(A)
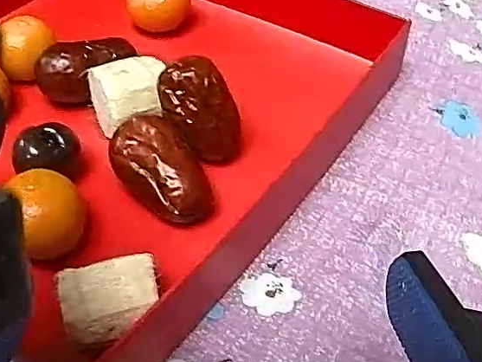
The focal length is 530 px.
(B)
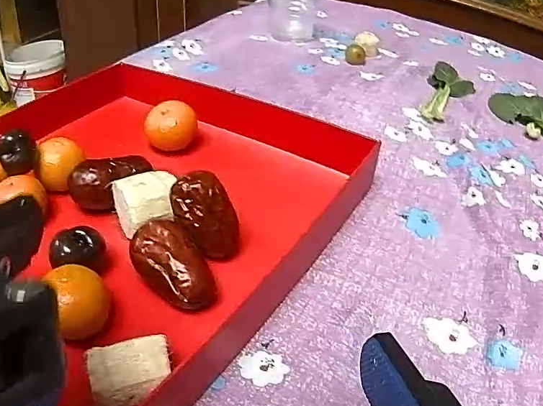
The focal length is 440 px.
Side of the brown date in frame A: left.
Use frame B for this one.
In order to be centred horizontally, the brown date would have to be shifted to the right.
